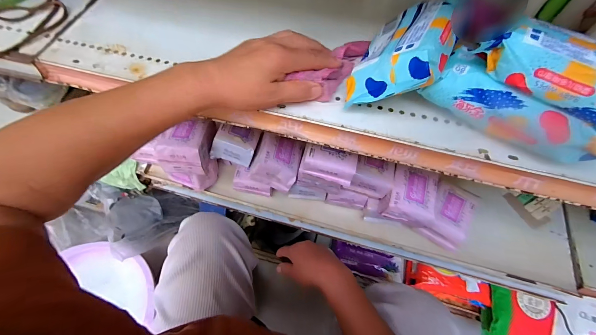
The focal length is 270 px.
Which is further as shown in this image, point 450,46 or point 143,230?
point 143,230

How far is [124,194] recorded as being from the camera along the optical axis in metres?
0.82

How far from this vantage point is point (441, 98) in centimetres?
28.0

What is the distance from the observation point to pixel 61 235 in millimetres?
825

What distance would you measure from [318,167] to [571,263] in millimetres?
546

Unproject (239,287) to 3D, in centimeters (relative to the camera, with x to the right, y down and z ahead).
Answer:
(-11.1, 22.5, 50.5)

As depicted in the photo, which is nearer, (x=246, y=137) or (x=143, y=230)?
(x=246, y=137)

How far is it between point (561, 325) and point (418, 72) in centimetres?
85.0

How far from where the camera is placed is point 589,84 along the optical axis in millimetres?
223

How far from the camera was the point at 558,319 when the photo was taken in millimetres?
678

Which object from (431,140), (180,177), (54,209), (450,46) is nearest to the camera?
(54,209)

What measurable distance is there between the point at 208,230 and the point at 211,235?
1.1cm

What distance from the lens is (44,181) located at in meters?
0.21

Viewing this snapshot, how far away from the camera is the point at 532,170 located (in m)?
0.28

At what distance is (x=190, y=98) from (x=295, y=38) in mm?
136

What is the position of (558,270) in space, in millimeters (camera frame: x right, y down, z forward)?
(506, 199, 522)

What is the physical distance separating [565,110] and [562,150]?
1.51 inches

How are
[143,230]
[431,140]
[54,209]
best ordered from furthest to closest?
[143,230], [431,140], [54,209]

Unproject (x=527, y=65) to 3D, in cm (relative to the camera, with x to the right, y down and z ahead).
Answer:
(20.2, -9.0, 23.7)

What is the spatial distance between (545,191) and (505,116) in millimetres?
106

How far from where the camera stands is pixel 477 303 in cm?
73.2

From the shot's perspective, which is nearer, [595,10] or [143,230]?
[595,10]

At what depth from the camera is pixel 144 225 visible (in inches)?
28.51
